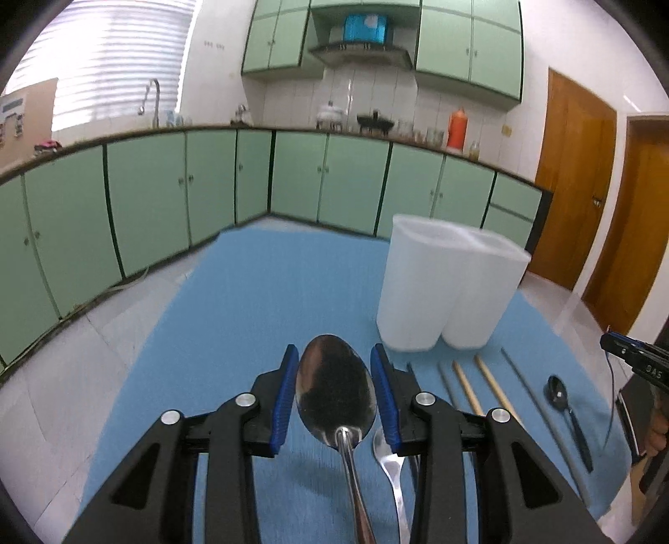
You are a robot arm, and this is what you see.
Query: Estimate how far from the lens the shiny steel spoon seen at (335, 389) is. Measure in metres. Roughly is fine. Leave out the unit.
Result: 0.10
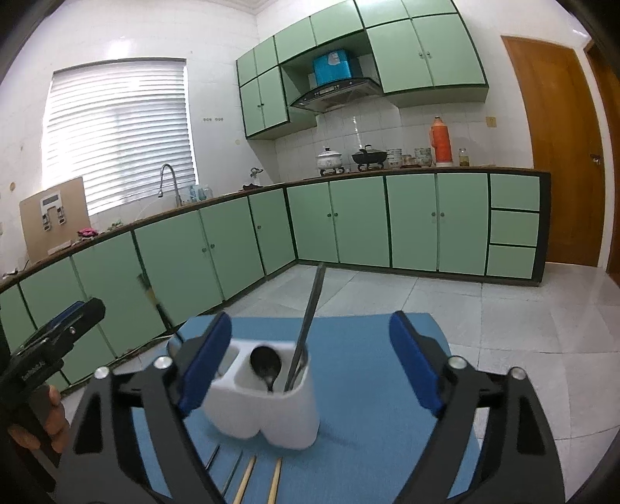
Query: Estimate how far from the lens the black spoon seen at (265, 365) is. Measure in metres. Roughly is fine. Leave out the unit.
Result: 0.24
